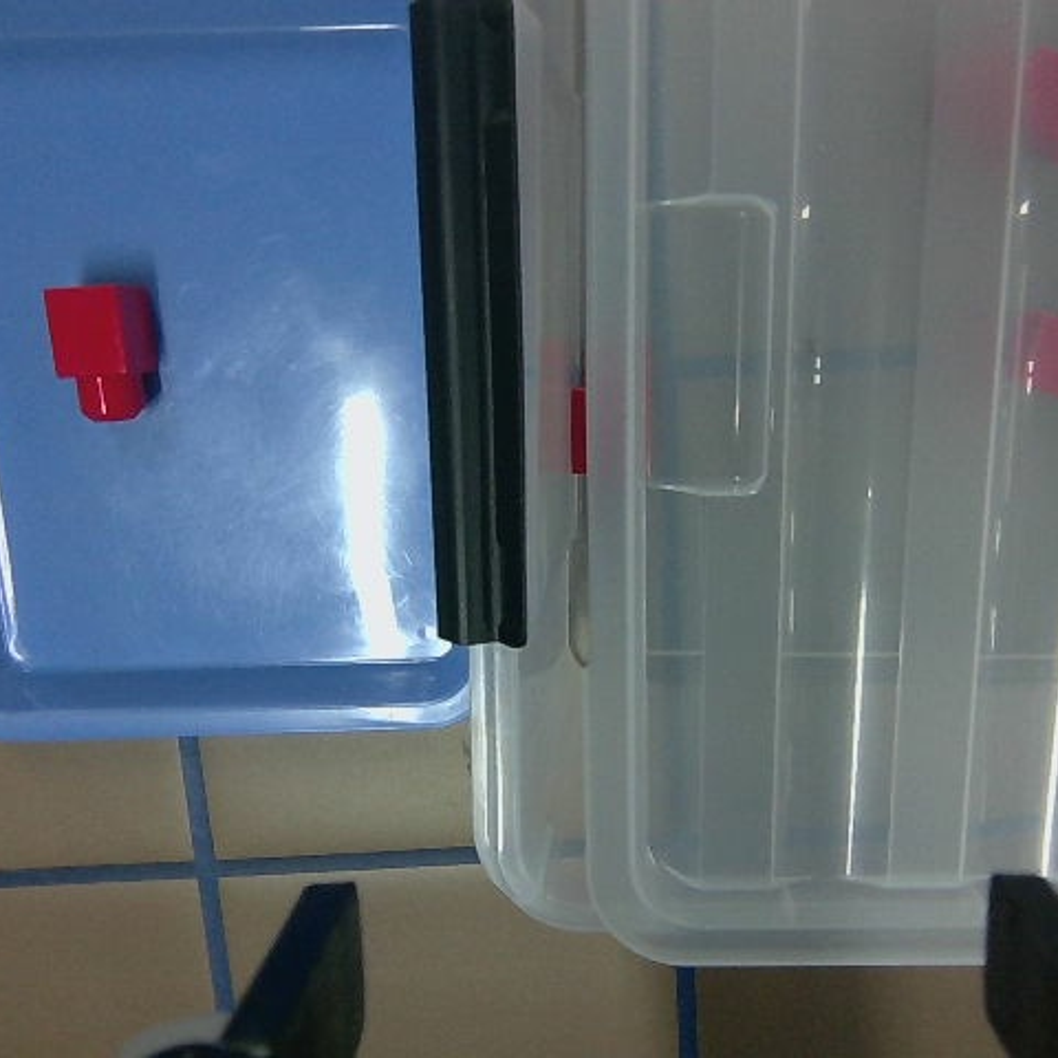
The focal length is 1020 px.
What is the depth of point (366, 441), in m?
0.474
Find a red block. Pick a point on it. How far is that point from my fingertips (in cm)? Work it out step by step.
Where the fingertips would meet: at (666, 898), depth ≈ 16.0 cm
Red block: at (100, 325), depth ≈ 43.1 cm
Ahead = object depth - fingertip depth = 43.1 - 16.0 = 27.1 cm
Right of the fingertips ≈ -22.0 cm
Down from the fingertips ≈ -14.4 cm
Straight-line distance = √(ahead² + right² + down²) = √(27.1² + (-22.0)² + (-14.4)²) = 37.8 cm
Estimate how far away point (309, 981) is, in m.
0.120
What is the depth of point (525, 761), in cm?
33.0
